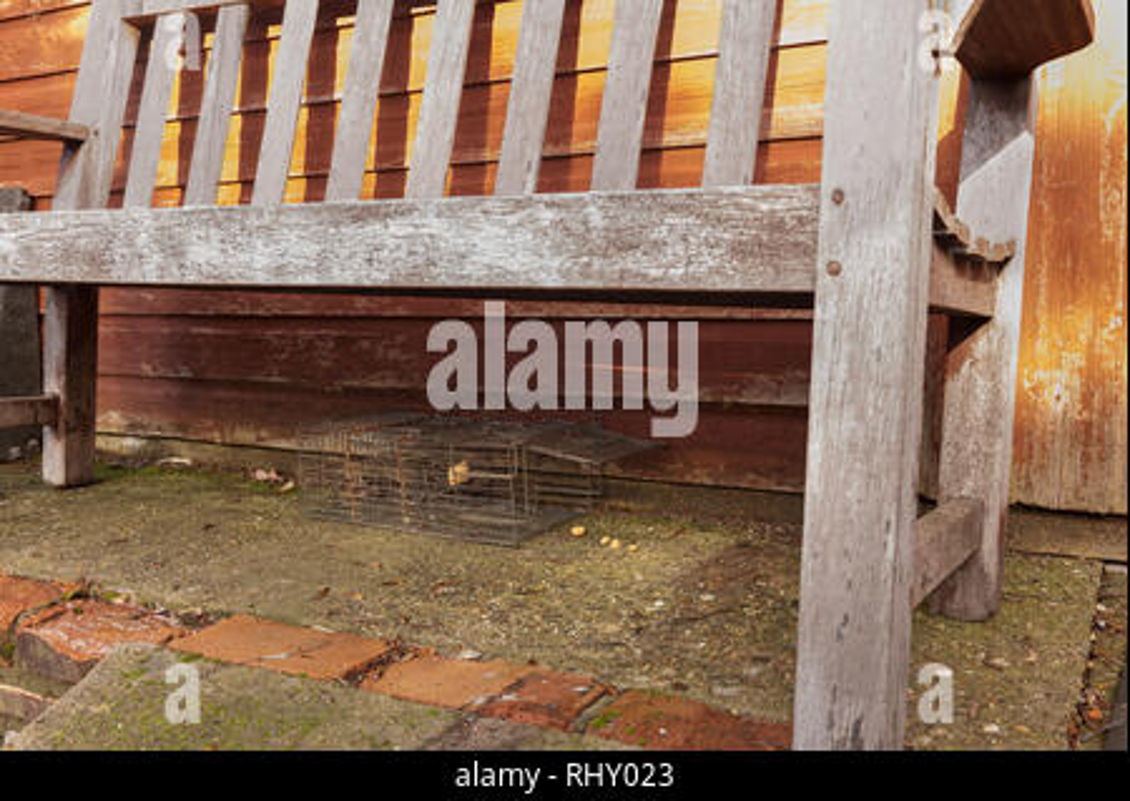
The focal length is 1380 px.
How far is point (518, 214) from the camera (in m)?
1.361
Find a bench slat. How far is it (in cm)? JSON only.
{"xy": [154, 109], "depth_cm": 191.9}
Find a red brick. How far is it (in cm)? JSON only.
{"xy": [285, 649], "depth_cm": 142.3}
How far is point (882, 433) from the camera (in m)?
1.182
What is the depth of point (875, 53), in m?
1.188
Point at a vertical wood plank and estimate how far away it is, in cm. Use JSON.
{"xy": [995, 342], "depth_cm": 158.3}
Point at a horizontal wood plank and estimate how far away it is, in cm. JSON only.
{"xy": [945, 543], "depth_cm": 139.9}
